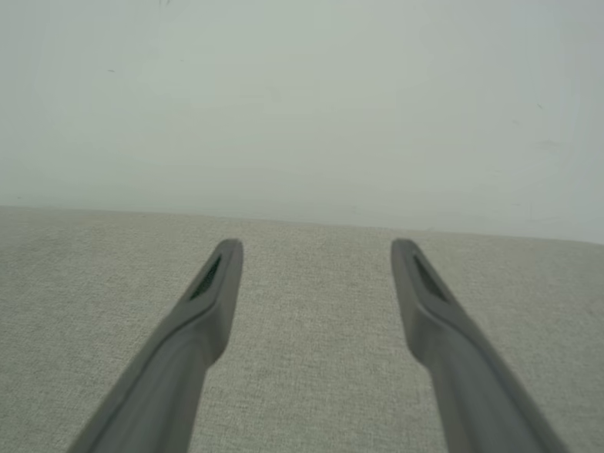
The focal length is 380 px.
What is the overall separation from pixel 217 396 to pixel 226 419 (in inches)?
0.72

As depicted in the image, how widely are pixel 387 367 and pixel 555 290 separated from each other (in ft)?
0.645

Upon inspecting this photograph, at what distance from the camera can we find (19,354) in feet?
0.910

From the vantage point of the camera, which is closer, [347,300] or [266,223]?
[347,300]

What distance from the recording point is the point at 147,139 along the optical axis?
2.013 ft

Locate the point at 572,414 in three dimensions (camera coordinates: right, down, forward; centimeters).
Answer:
(17.4, 12.1, 23.0)

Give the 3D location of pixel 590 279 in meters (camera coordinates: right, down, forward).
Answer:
(0.285, 0.052, 0.357)

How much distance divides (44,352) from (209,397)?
5.43 inches

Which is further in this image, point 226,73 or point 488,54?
point 226,73

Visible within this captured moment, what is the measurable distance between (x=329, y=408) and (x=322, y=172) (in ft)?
1.343

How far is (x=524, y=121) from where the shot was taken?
0.513m

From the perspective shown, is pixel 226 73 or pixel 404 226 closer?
pixel 226 73

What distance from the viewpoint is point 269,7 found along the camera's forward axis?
49.5cm

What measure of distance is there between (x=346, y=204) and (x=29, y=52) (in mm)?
547

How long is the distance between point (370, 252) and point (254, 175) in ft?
0.932

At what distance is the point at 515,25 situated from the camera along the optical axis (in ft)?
1.515

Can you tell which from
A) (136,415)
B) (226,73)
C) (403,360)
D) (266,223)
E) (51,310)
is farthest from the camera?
(226,73)

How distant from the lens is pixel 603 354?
272 mm

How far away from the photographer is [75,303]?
12.79 inches

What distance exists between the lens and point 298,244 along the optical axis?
1.356 ft

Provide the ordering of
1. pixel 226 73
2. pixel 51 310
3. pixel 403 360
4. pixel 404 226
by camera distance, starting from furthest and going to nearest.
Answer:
pixel 404 226, pixel 226 73, pixel 51 310, pixel 403 360

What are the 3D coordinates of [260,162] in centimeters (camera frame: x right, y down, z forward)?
(-6.6, -10.1, 60.0)

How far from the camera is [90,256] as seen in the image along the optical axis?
15.44 inches
